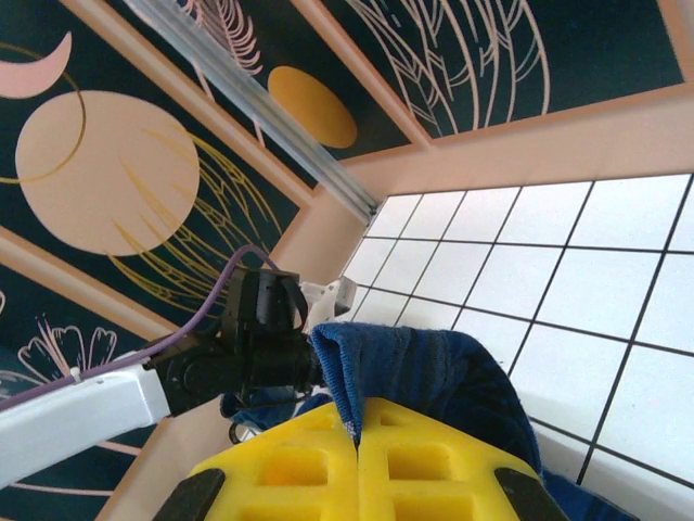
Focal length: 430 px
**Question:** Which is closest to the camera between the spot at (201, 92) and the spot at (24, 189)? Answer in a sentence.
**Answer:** The spot at (24, 189) is nearer.

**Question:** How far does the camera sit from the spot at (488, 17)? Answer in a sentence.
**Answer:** Its depth is about 0.414 meters.

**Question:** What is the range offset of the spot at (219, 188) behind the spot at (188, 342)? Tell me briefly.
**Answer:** 0.347 meters behind.

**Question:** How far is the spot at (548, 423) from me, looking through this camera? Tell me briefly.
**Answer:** Roughly 0.399 meters.

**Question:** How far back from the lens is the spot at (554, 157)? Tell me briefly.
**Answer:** Roughly 0.525 meters from the viewpoint.

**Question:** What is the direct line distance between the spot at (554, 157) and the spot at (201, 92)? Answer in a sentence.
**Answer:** It's about 0.563 meters.

